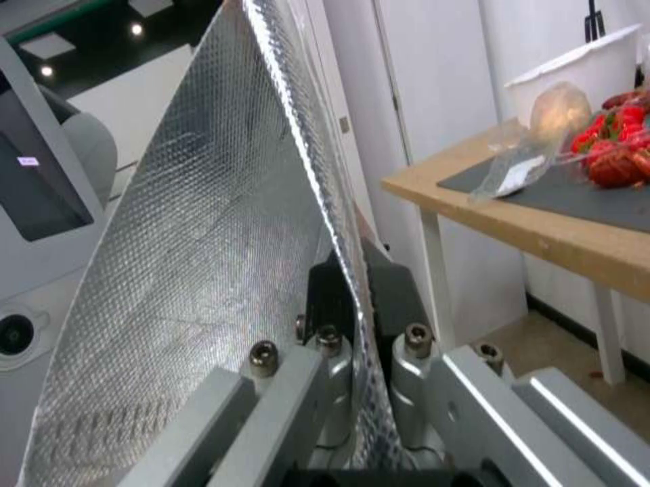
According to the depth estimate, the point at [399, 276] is 12.5 cm from the camera.
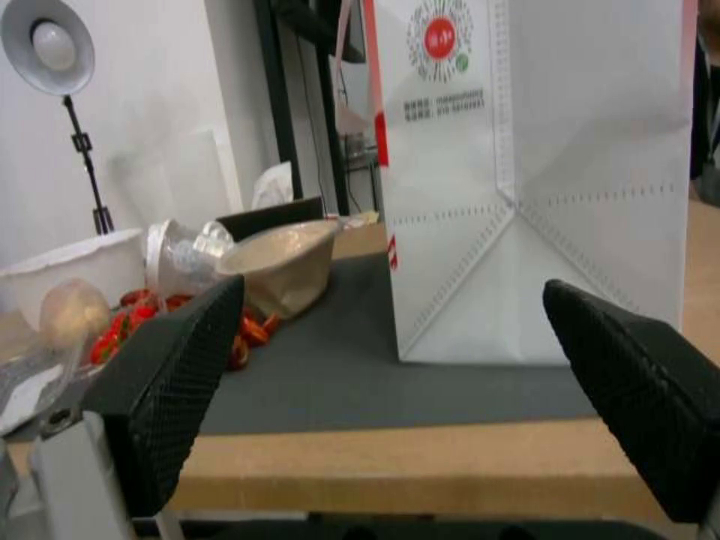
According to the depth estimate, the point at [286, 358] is 35.6 cm from the camera.
